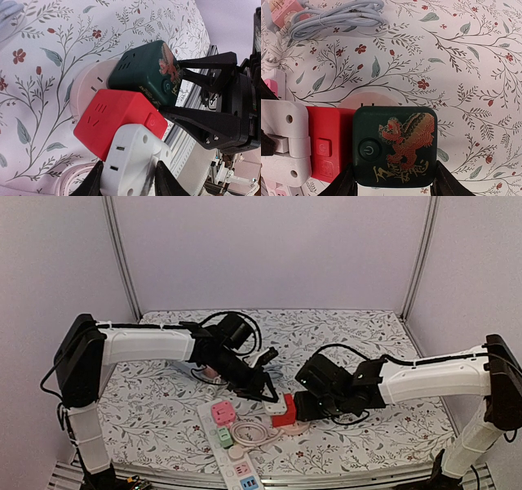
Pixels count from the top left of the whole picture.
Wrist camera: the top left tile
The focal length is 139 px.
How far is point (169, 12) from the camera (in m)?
0.282
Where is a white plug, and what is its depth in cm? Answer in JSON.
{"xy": [130, 163], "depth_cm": 7.3}
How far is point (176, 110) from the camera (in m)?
0.123
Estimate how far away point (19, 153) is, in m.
0.116
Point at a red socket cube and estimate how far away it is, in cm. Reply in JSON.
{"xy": [118, 120], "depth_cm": 9.8}
